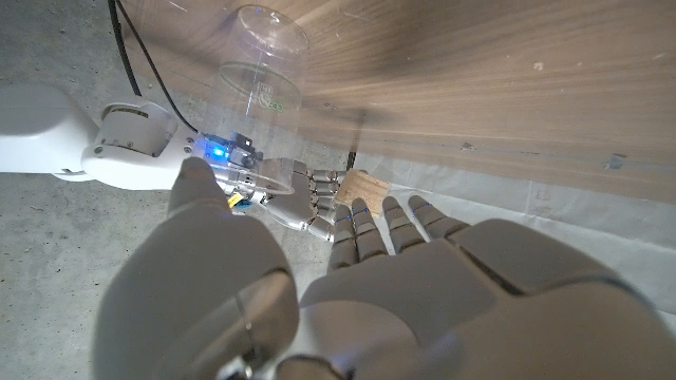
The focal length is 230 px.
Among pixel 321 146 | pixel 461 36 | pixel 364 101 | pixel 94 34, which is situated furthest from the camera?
pixel 321 146

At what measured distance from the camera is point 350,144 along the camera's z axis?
2.536ft

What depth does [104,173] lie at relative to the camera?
0.242m

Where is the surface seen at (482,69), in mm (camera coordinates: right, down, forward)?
(113, -88, 177)

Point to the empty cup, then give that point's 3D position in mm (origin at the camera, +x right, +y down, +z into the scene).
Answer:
[264,95], at (-54, -74, 187)

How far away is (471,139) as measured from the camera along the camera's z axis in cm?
36.5

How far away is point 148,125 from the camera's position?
0.841 ft

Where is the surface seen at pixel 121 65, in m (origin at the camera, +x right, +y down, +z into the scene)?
(-0.526, -0.299, 0.586)

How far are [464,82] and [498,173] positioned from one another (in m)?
0.480

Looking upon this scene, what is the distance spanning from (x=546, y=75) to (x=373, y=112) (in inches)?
8.60

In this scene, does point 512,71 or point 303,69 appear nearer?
point 512,71

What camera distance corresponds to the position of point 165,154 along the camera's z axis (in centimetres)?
26.1

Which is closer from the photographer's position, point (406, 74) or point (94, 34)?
point (406, 74)

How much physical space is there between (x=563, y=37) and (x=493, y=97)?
0.089 m

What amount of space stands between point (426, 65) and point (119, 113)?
1.014 feet

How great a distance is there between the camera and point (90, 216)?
0.603m

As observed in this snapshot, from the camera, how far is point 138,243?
67.8cm

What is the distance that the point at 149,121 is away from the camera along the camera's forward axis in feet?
0.846
